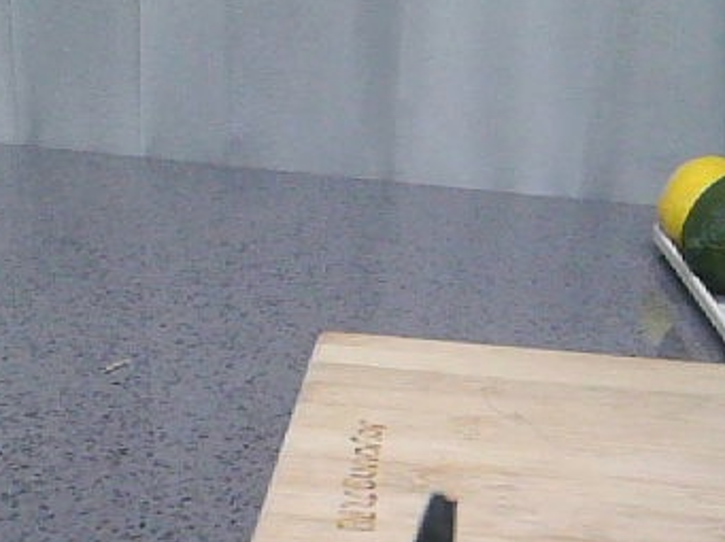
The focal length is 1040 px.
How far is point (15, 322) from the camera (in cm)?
44.4
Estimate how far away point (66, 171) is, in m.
0.71
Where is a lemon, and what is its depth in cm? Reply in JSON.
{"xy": [679, 188], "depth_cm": 60.8}
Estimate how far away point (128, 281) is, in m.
0.50
